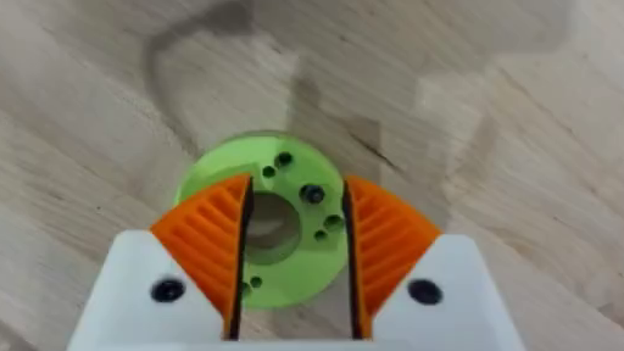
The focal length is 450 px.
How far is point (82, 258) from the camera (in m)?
0.246
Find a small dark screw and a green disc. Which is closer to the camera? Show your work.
Small dark screw: at (170, 289), depth ≈ 11.9 cm
Green disc: at (294, 265), depth ≈ 22.3 cm
Comparison: 11.9 < 22.3
Closer: small dark screw
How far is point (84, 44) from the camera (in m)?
0.218
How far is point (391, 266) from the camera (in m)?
0.126
